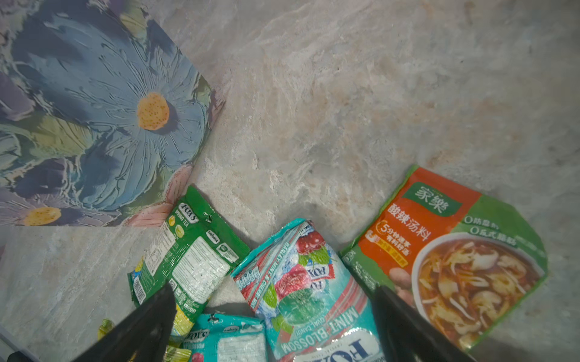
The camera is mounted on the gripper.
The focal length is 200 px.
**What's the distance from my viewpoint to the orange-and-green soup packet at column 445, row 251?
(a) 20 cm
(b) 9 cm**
(a)

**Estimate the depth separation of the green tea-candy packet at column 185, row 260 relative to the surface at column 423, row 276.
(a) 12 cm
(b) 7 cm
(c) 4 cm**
(b)

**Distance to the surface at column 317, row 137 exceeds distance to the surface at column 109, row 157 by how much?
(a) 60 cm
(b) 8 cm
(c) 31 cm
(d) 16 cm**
(b)

